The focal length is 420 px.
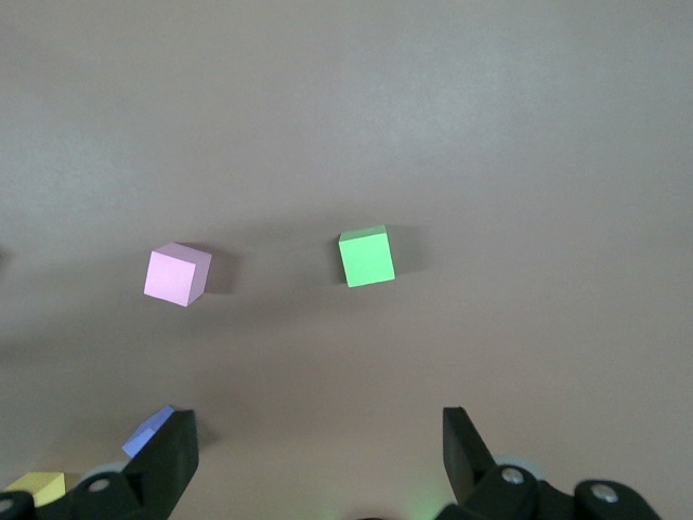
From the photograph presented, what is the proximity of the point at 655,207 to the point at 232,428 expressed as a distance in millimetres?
684

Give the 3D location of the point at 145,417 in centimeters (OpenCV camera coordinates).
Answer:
(-32.1, 24.6, 65.6)

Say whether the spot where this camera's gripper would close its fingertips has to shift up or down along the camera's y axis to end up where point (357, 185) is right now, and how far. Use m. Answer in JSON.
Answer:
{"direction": "up", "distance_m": 0.161}

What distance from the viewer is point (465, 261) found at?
57.6 cm

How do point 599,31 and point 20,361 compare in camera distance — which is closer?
point 599,31

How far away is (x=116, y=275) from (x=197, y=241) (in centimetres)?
13.6

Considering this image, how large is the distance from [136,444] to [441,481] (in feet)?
1.521

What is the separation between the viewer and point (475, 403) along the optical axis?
0.626 m

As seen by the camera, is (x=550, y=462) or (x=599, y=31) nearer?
(x=599, y=31)

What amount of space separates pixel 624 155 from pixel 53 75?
74.9 cm

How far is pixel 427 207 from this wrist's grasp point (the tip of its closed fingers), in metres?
0.435

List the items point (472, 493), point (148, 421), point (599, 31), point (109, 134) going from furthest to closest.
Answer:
point (148, 421), point (109, 134), point (599, 31), point (472, 493)

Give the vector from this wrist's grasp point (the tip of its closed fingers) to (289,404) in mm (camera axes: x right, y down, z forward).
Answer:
(-80, 159, 476)

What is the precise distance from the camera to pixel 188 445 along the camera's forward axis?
143mm

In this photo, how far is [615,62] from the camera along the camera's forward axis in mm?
509

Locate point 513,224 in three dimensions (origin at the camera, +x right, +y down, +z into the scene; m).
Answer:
(0.221, -0.050, 0.562)

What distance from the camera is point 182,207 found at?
578 millimetres

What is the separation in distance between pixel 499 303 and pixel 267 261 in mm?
331

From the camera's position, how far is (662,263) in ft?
1.850

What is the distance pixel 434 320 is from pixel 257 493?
411mm

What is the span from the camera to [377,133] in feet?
1.780

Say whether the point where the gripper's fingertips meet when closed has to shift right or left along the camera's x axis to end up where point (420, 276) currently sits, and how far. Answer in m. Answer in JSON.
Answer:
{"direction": "right", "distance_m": 0.110}

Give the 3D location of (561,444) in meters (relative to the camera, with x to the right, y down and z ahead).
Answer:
(0.325, 0.280, 0.635)

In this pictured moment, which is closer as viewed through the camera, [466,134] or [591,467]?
[466,134]

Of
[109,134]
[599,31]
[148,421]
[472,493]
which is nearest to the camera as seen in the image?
[472,493]

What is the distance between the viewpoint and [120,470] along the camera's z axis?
0.113 m

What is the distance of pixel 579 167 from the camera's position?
1.772 ft
